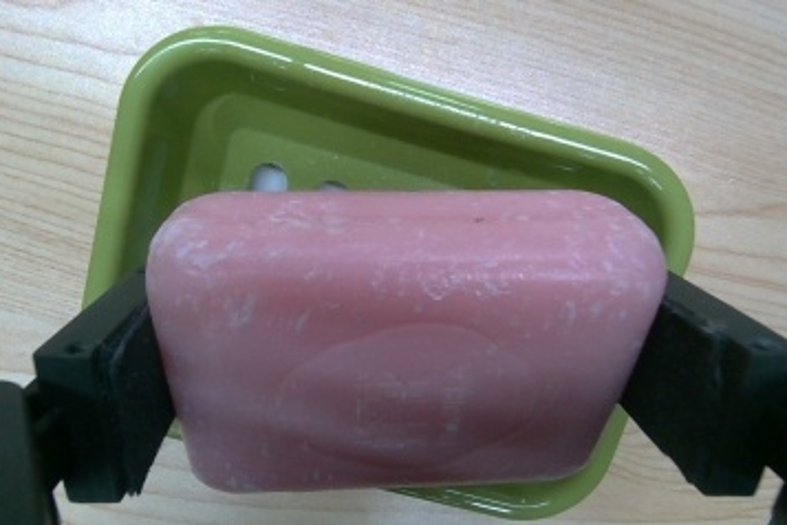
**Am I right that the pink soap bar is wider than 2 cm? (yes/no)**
Yes.

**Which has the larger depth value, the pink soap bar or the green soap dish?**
The green soap dish.

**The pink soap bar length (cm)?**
7.2 cm.

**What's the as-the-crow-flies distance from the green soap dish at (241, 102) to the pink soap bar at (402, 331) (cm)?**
8.0 cm.

